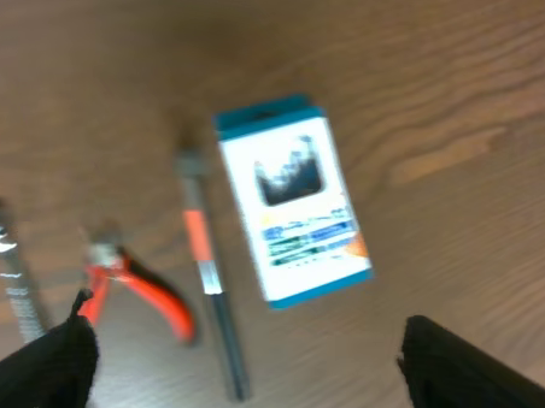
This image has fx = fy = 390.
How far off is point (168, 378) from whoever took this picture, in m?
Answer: 0.274 m.
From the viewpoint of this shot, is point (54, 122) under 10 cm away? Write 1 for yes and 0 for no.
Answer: 0
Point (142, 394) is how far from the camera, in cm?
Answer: Estimated at 26.9 cm.
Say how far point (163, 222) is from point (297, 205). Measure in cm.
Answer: Best guess: 9.8 cm.
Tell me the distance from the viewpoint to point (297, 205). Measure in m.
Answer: Somewhere near 0.279 m.
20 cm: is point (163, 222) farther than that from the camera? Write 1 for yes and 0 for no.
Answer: 1
